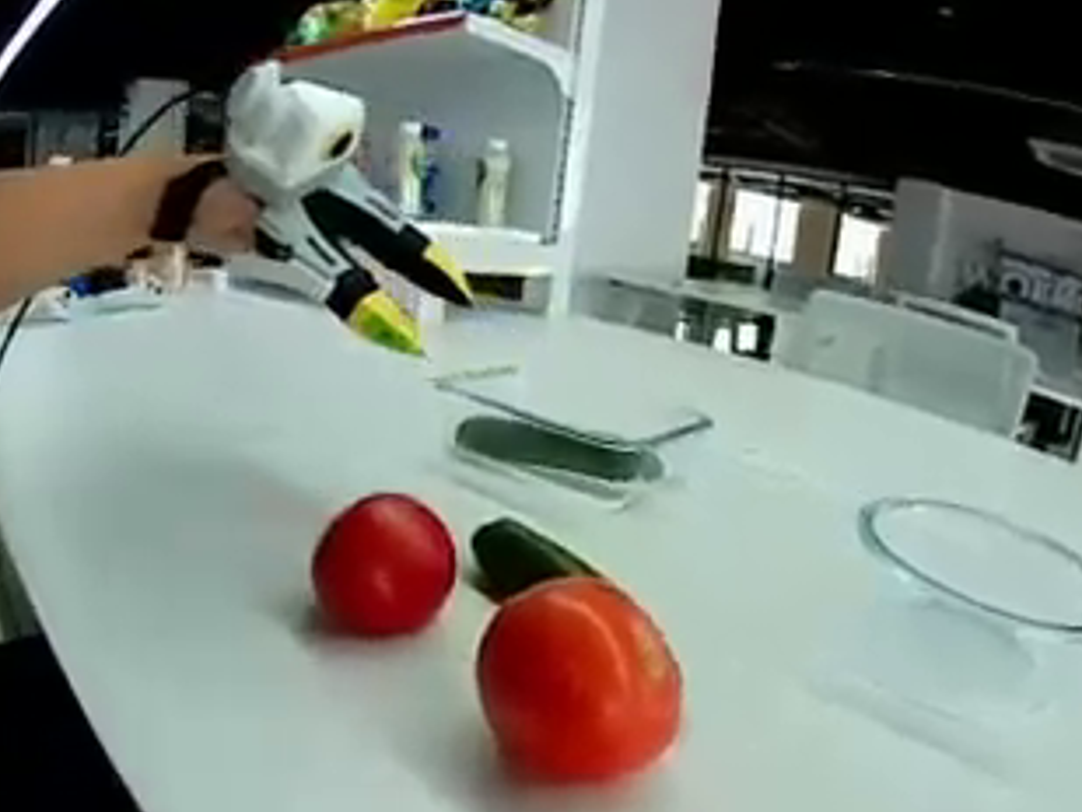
<question>Which half of the frame is the worse place to drop a tool that must not touch the round bowl at pixel (989, 572), right or left?</question>
<answer>right</answer>
<question>Towing the loose cucumber and the big tomato at pixel (579, 677) away from the lens together, is the big tomato at pixel (579, 677) the trailing one?</question>
<answer>yes</answer>
